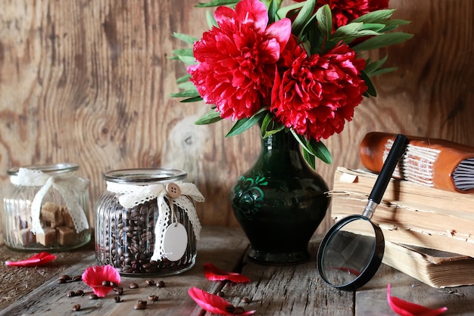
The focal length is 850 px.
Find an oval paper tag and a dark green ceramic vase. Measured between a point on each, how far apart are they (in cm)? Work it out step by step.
Oval paper tag: at (175, 242), depth ≈ 92.2 cm
Dark green ceramic vase: at (280, 202), depth ≈ 94.8 cm
Offset across the image ≈ 12.2 cm
Depth offset = 94.8 - 92.2 = 2.6 cm
Straight-line distance = sqrt(offset across the image^2 + depth offset^2) = sqrt(12.2^2 + 2.6^2) = 12.5 cm
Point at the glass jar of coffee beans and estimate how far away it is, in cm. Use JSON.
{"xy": [148, 221], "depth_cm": 92.4}
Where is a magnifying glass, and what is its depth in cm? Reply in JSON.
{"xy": [356, 246], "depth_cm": 91.7}
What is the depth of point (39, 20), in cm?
118.4
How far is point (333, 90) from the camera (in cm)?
86.6
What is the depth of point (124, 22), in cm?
116.6
